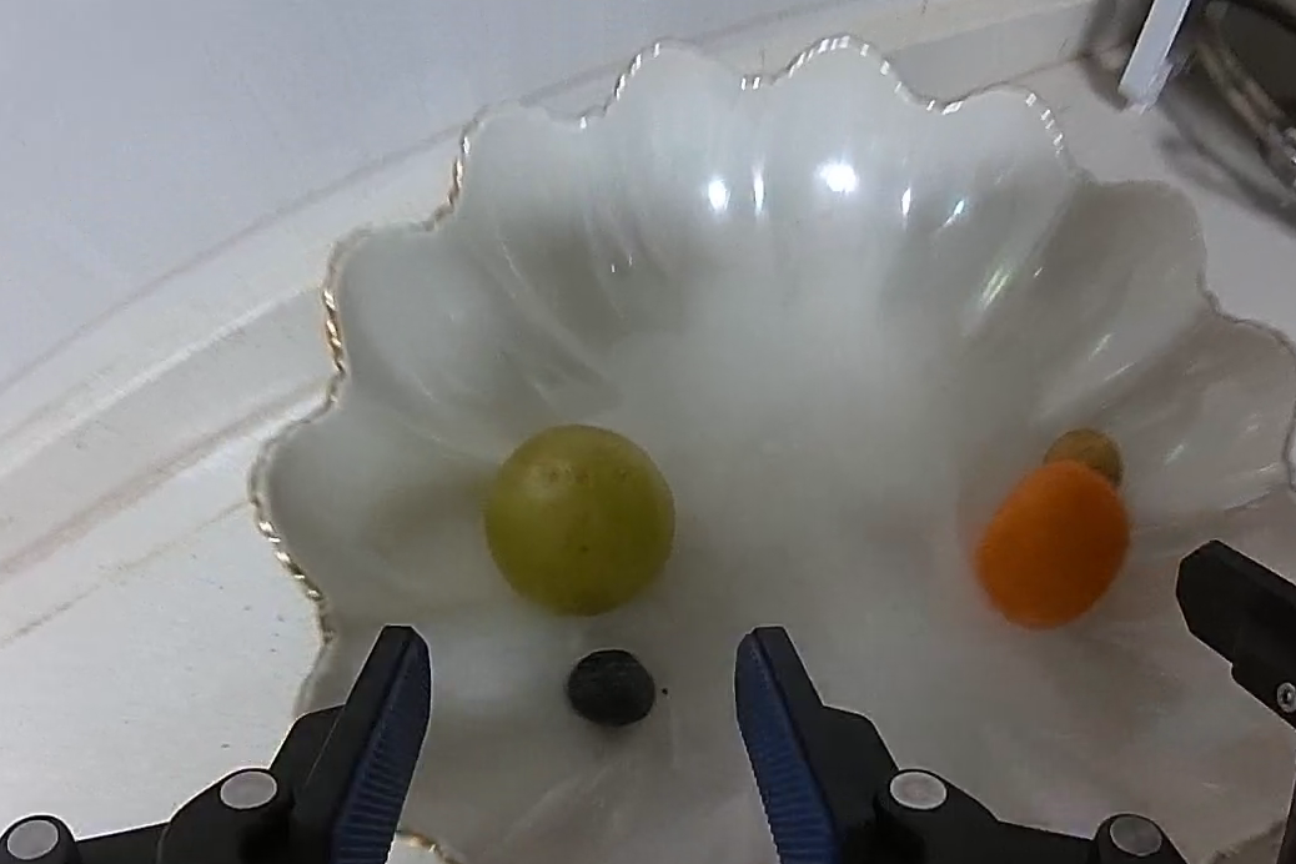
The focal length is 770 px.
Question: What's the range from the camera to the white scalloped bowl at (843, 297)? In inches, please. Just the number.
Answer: 9.7

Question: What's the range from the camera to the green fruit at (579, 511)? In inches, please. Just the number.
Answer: 7.0

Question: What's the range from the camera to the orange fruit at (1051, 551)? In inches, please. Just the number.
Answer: 6.9

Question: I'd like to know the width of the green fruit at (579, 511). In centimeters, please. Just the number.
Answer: 4.6

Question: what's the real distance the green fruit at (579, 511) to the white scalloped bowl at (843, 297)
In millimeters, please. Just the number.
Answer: 129

